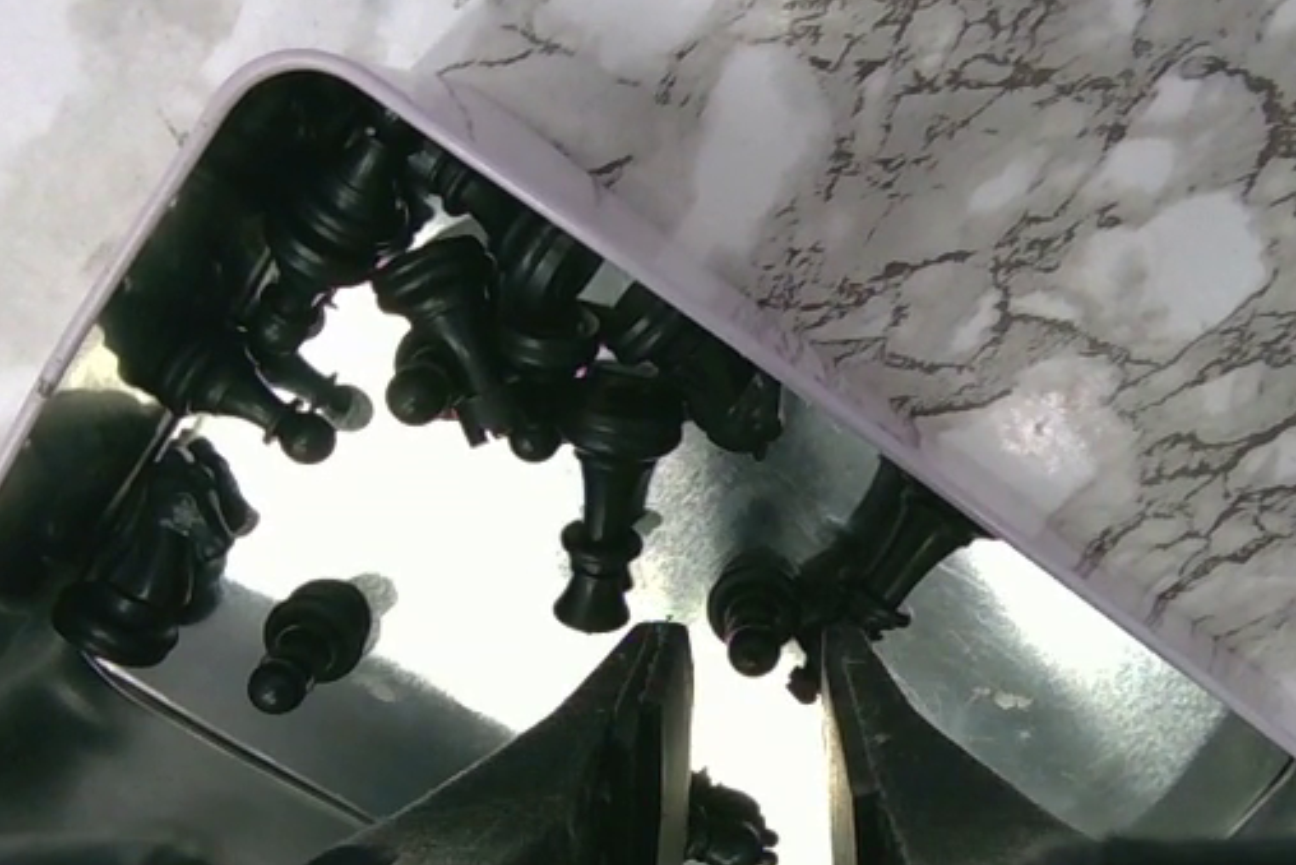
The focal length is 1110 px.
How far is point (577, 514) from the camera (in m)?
0.18
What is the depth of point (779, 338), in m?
0.17
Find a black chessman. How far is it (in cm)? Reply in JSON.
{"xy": [315, 634], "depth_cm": 17.5}
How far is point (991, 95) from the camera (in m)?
0.17
